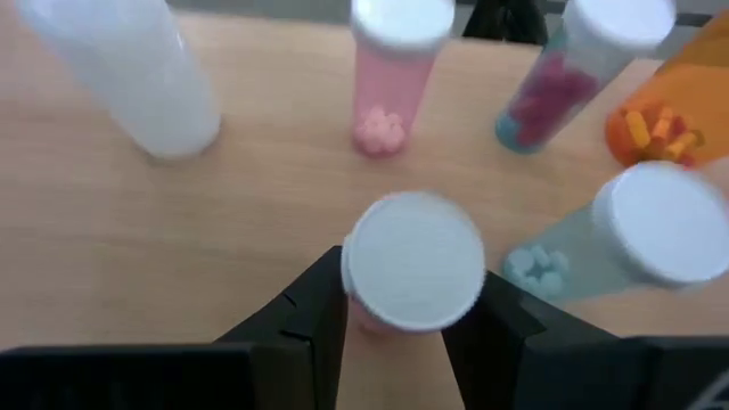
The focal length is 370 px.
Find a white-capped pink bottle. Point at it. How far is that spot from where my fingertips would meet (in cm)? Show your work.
Where the fingertips would meet: at (398, 265), depth ~ 10.9 cm
White-capped pink bottle: at (412, 273), depth ~ 6.8 cm
Forward = object depth - fingertip depth = 6.8 - 10.9 = -4.1 cm
Right of the fingertips ~ -0.1 cm
Down from the fingertips ~ -0.6 cm
Total distance = sqrt(forward**2 + right**2 + down**2) = sqrt((-4.1)**2 + (-0.1)**2 + (-0.6)**2) = 4.1 cm
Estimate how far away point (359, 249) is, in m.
0.07
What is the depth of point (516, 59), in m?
0.17
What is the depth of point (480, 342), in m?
0.07
